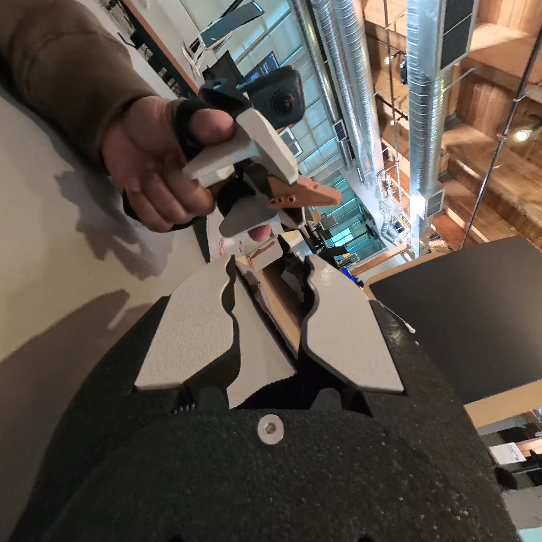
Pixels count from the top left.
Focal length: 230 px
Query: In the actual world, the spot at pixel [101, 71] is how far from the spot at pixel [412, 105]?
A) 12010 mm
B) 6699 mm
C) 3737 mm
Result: C) 3737 mm
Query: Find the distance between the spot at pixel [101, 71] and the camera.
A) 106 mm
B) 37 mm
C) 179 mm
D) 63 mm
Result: C) 179 mm
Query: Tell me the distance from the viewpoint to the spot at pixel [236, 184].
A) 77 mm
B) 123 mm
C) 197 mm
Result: C) 197 mm
